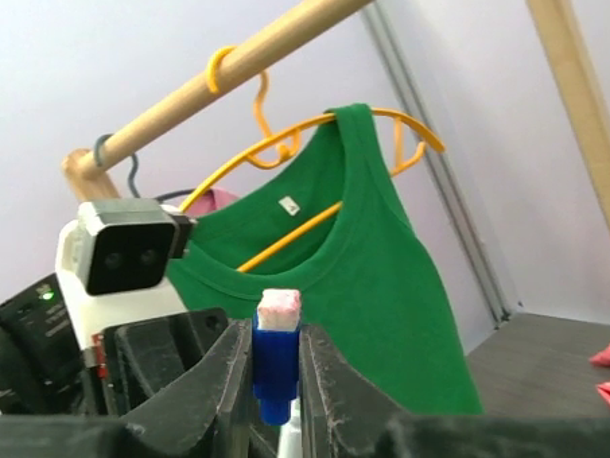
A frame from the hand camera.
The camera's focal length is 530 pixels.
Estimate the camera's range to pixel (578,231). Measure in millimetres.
819 millimetres
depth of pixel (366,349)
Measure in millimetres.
526 millimetres
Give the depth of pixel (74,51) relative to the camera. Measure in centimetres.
72.6 centimetres
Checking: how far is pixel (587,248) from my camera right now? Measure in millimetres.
819 millimetres
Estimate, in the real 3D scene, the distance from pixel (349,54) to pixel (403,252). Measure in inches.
18.9 inches
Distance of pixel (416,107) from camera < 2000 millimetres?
Yes
